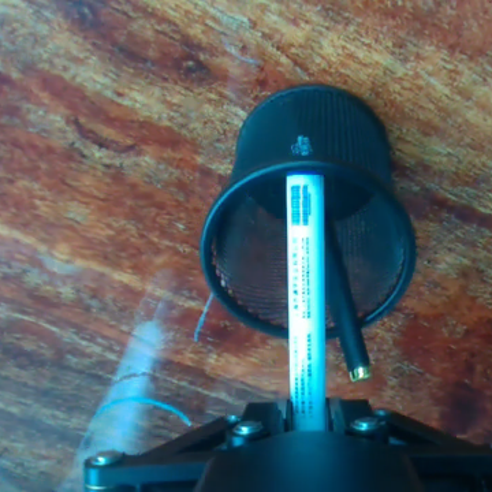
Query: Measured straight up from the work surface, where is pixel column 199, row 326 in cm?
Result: approx. 0.0cm
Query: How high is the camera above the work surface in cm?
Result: approx. 30.8cm
